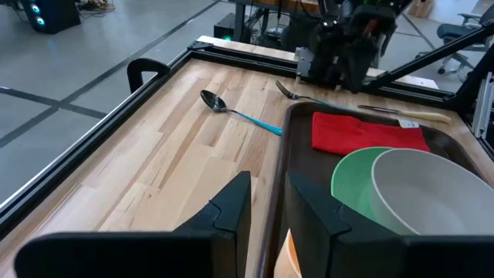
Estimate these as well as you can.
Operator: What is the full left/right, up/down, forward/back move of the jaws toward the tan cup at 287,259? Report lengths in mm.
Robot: right by 25 millimetres, then down by 123 millimetres, then forward by 81 millimetres
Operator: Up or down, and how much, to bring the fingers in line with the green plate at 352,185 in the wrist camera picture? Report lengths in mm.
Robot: down by 147 millimetres
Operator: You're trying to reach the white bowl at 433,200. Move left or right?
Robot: right
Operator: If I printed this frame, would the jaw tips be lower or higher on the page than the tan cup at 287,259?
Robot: higher
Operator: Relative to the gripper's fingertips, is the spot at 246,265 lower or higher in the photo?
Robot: lower
